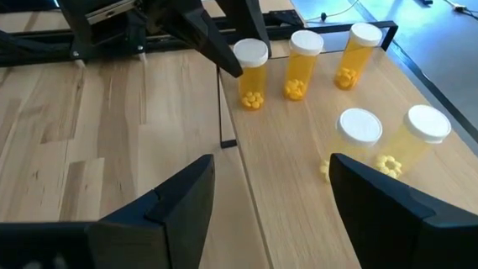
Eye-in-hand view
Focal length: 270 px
Which side of the image is free of the white cap @ <427, 122>, left or right?
left

Is a leftward sweep from the image centre the one that risks meeting the white cap @ <427, 122>?
no

